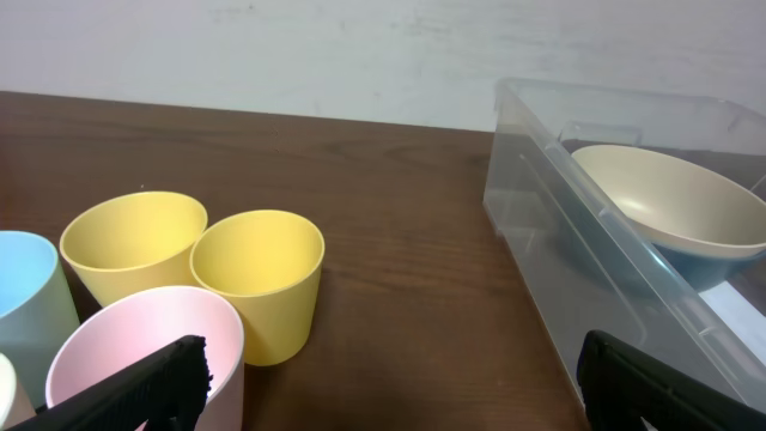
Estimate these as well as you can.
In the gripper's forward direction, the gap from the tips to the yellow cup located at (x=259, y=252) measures 6 inches.
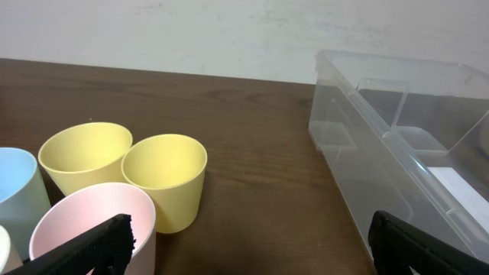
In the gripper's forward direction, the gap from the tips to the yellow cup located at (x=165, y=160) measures 6 inches.
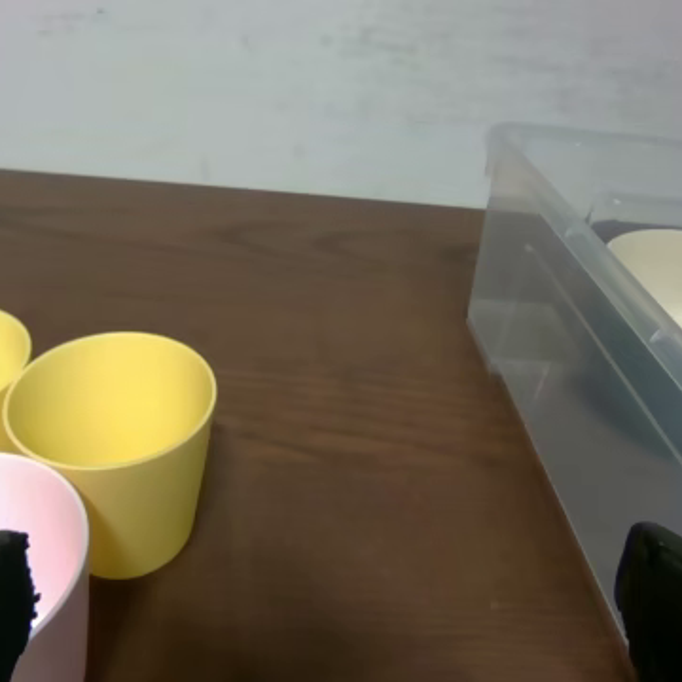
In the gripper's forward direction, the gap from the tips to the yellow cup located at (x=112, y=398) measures 6 inches.
